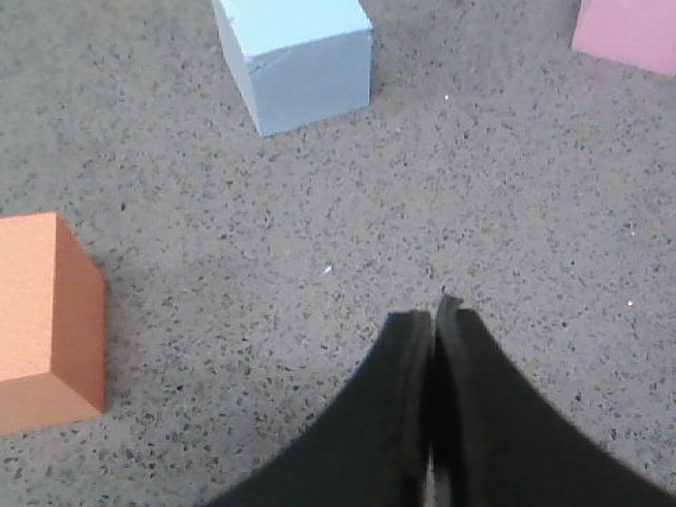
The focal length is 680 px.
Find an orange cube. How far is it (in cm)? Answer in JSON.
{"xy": [45, 287], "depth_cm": 23.2}
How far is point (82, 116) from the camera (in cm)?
34.1
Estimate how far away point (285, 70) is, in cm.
31.3
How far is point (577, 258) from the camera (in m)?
0.332
